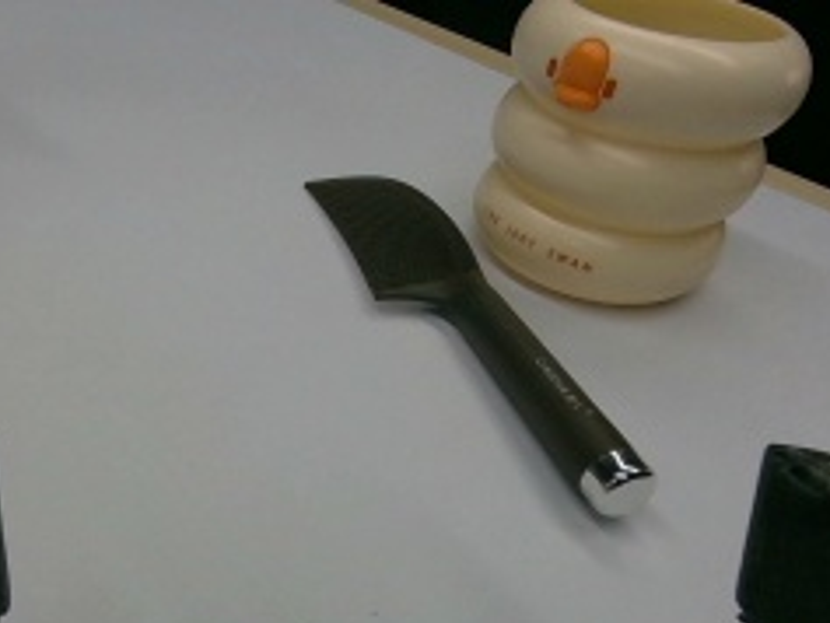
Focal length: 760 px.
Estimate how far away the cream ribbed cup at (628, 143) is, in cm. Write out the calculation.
Actual size: about 9.7 cm
Opposite edges: (499, 112), (761, 176)
Size in the image = sqrt((761 - 499)^2 + (176 - 112)^2) = 270 px
Depth = focal length * actual size / size in the image = 760 * 9.7 / 270 = 27.3 cm
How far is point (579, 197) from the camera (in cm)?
27.4
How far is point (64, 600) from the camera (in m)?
0.185
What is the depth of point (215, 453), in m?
0.226
